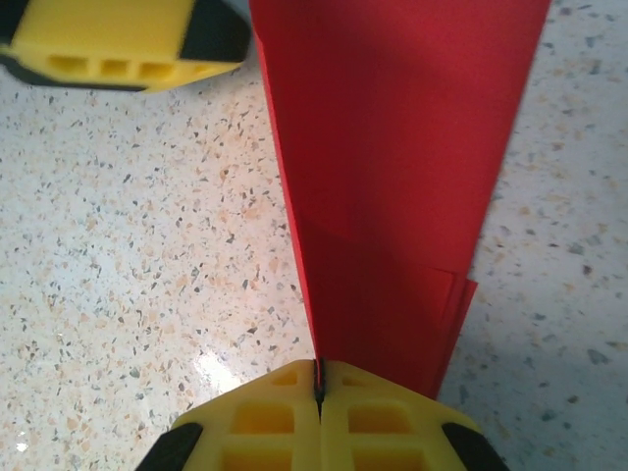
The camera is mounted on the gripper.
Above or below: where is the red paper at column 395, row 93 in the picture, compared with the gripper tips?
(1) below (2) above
2
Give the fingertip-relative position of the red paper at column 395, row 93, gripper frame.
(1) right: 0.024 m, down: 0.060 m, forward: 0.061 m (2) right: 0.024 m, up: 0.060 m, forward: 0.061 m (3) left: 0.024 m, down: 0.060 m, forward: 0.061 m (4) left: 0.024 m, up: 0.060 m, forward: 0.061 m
2
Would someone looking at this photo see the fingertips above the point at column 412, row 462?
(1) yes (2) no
1
